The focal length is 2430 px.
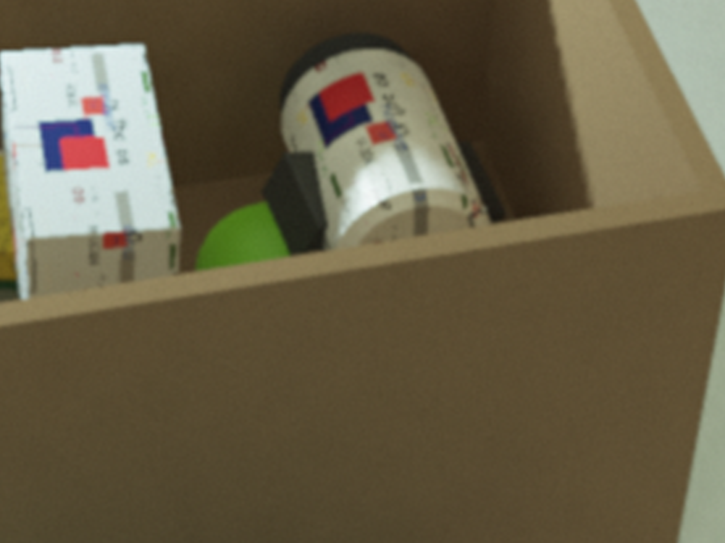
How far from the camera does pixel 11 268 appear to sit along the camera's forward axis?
1120 mm

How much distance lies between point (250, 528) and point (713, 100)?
0.45m

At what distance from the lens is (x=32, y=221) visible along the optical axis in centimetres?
101.6

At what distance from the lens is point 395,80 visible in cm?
116.8

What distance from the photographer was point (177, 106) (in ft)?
4.09

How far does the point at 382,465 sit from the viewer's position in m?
1.03

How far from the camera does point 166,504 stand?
1013 mm

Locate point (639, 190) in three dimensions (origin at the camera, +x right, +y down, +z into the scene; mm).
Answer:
(120, -35, 1058)

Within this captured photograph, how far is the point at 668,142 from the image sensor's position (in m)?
1.01

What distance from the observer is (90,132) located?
1057mm

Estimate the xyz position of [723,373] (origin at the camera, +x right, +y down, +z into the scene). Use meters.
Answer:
(0.179, 0.051, 1.207)

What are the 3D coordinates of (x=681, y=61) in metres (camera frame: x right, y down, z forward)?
(0.180, -0.118, 1.375)

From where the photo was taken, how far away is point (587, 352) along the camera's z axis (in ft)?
3.31
